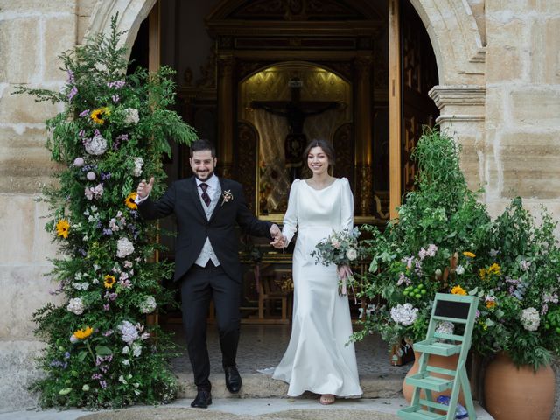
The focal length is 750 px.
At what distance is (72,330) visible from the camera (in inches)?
208

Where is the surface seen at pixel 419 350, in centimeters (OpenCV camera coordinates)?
(86, 87, 466)

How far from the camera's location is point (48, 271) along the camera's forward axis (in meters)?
5.67

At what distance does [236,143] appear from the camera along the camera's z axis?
11031mm

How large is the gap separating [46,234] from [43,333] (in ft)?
2.44

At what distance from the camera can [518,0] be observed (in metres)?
5.70

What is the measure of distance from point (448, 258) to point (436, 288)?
0.23 metres

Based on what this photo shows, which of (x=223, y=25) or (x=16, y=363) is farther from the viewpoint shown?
(x=223, y=25)

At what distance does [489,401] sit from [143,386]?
7.94 ft

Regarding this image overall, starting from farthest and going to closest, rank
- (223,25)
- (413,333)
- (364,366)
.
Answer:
(223,25) → (364,366) → (413,333)

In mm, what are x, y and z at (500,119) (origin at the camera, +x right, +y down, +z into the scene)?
(1658, -680, 5660)

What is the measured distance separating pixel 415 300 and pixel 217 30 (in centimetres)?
694

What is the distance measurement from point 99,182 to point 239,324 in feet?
4.68

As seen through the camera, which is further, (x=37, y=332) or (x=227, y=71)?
(x=227, y=71)

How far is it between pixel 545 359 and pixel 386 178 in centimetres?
610

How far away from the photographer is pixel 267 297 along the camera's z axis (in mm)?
9641

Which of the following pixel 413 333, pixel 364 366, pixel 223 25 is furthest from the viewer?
pixel 223 25

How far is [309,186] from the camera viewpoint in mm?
5641

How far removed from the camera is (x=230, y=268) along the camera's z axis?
5340 millimetres

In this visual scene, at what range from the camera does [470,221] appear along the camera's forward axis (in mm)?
5035

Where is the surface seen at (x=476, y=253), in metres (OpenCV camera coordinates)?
(1.36, 0.30, 5.23)

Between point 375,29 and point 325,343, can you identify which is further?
point 375,29

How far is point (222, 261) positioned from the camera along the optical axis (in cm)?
531
